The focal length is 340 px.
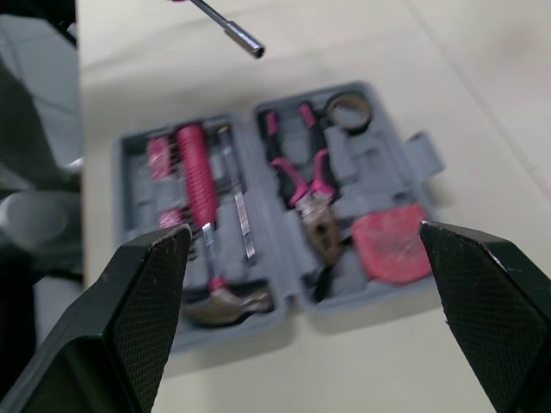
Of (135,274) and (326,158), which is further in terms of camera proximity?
(326,158)

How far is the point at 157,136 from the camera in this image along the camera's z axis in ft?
1.028

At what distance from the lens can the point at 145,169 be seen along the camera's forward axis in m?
0.306

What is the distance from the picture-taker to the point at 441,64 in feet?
1.152

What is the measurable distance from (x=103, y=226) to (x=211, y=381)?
157 millimetres

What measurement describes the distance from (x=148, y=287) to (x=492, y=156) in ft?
1.046

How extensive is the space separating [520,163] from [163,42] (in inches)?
15.24

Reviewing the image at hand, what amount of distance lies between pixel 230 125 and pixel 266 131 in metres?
0.035

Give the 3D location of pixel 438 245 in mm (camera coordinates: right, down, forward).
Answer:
(44, 11, 92)

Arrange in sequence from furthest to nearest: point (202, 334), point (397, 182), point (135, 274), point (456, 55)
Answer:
1. point (456, 55)
2. point (397, 182)
3. point (202, 334)
4. point (135, 274)

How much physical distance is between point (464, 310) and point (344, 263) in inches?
6.92

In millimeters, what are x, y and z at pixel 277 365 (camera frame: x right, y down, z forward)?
(0, 109, 229)

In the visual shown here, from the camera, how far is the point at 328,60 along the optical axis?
0.362 m

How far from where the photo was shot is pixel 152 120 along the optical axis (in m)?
0.337

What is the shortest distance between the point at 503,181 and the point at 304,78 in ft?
0.685

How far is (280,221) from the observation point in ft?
0.878

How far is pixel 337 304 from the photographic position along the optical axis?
0.773ft

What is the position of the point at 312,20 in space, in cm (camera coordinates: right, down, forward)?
(4.0, -21.5, 39.2)

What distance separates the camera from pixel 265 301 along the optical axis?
0.240 meters

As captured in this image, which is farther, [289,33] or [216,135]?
[289,33]

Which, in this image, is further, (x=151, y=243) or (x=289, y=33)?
(x=289, y=33)

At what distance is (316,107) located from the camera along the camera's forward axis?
1.059 feet

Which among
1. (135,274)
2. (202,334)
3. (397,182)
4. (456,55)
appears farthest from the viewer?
(456,55)
